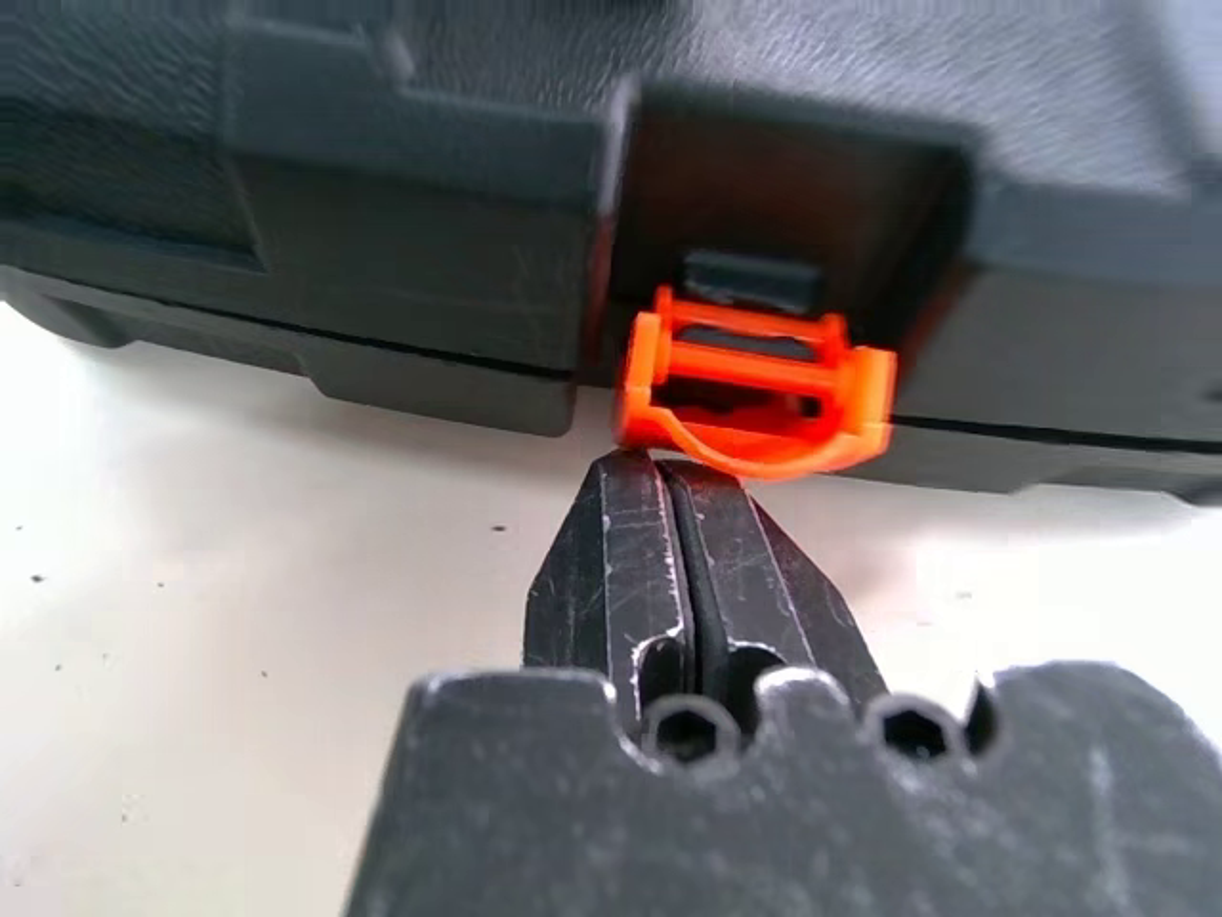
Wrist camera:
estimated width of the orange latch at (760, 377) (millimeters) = 19
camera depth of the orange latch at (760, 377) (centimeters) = 8.2
